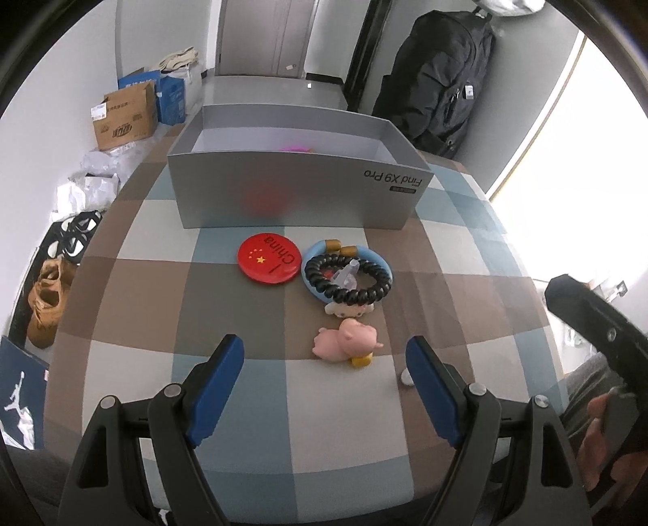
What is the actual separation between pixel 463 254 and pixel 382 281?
116mm

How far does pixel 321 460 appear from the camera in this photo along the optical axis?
10.0 cm

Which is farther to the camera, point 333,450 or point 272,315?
point 272,315

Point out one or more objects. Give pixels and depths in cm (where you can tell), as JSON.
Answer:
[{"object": "black backpack", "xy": [442, 81], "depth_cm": 32.2}, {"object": "small doll-head charm", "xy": [350, 310], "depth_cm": 14.1}, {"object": "blue bangle", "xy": [381, 263]}, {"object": "black beaded bracelet", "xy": [364, 296]}, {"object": "grey box", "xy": [300, 194], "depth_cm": 15.8}, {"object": "checked desk", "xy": [162, 283], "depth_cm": 13.4}]

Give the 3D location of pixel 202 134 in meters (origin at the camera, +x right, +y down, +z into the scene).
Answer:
(-0.108, -0.127, 0.177)

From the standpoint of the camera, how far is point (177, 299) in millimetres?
132

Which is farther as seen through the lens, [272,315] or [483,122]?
[483,122]

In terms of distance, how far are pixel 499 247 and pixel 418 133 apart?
0.336m

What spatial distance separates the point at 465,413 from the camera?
0.200ft

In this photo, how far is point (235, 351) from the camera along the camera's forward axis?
98 mm

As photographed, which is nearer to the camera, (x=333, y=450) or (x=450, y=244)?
(x=333, y=450)

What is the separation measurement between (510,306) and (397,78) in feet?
1.710

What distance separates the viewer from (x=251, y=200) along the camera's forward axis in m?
0.154

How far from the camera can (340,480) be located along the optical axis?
0.094m

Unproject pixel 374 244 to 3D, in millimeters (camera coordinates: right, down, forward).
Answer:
(39, -24, 188)

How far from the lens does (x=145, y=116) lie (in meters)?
0.620

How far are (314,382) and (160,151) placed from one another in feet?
0.898

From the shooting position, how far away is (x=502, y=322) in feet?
0.564
